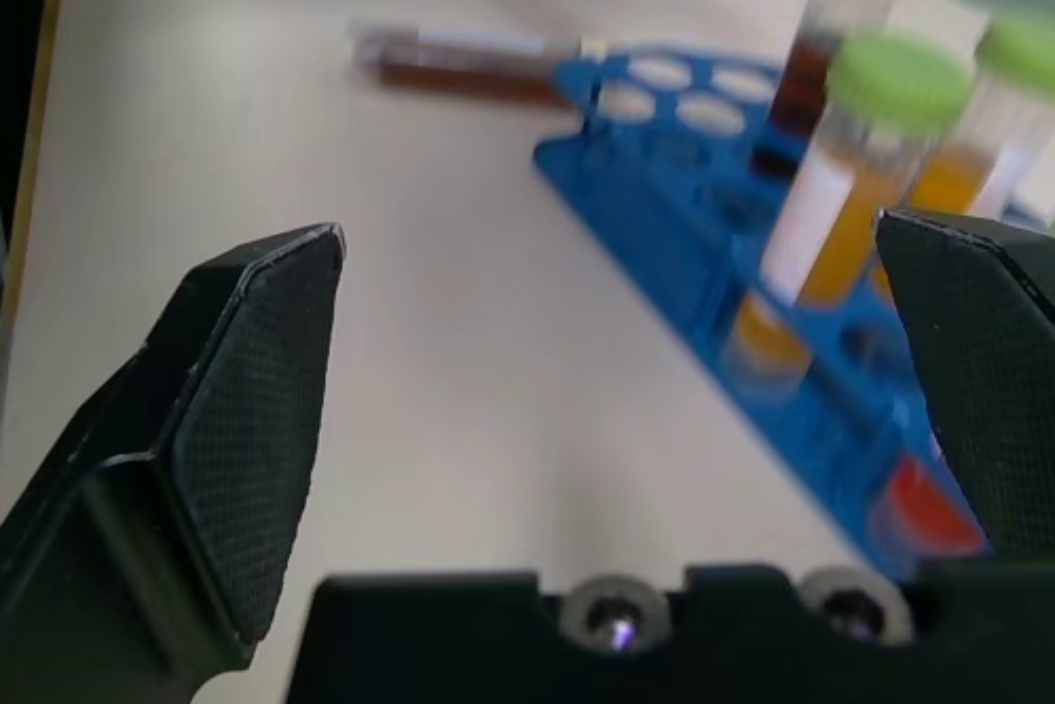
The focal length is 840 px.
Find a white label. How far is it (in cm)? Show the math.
Pixel: (823, 182)
Edges: (780, 214), (827, 234)
Size in pixels = sqrt((827 - 780)^2 + (234 - 214)^2) = 51 px
Actual size ≈ 1.4 cm
Distance from the camera = focal length * actual size / size in pixels = 840 * 1.4 / 51 = 23.1 cm
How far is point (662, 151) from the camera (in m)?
0.304
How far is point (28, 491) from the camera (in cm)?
5.9
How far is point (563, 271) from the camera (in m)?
0.301
